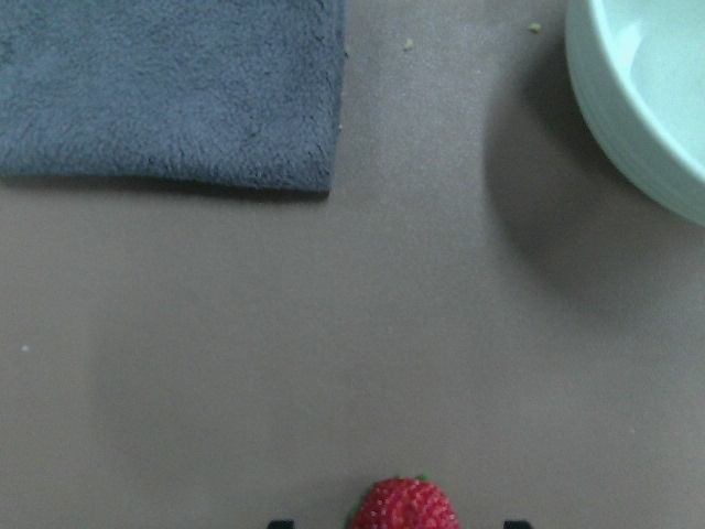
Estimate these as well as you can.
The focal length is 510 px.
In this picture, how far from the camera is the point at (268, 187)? ~16.9 centimeters
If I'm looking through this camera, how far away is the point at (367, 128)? ~17.8 centimeters
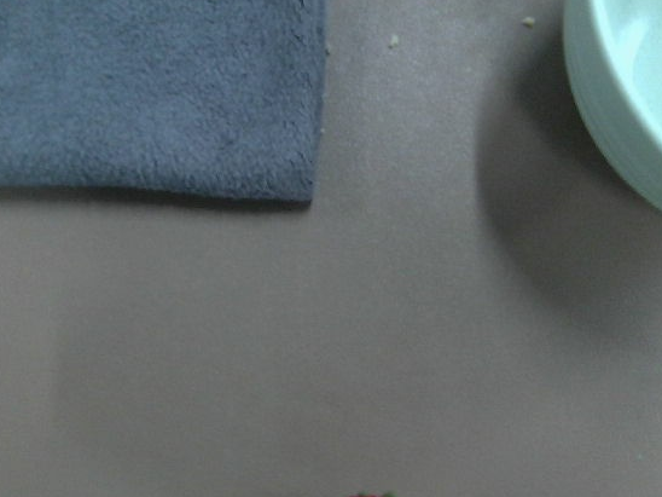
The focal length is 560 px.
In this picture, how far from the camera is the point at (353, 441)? ~16.9 centimeters
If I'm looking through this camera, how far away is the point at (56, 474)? ~16.5 centimeters
